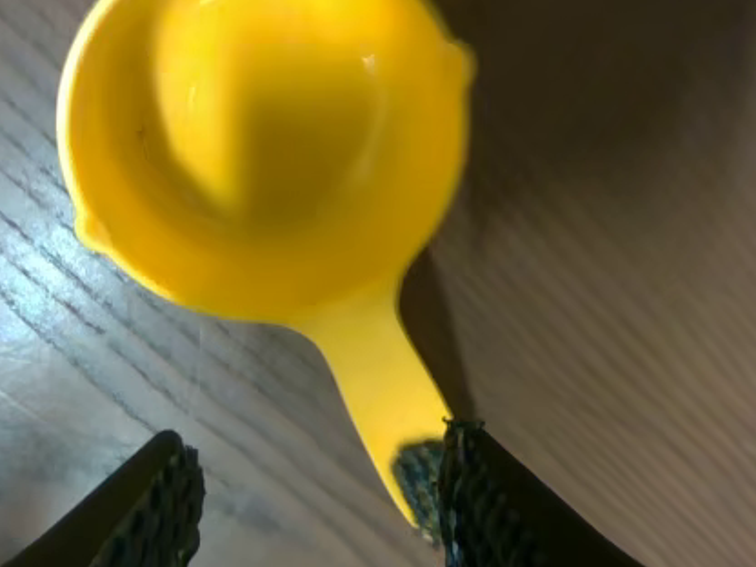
The approach-axis offset between the TCP and the yellow scoop is 5.1 cm.
To point right at the yellow scoop, I need to shift 0.9 cm to the left and 5.3 cm up.
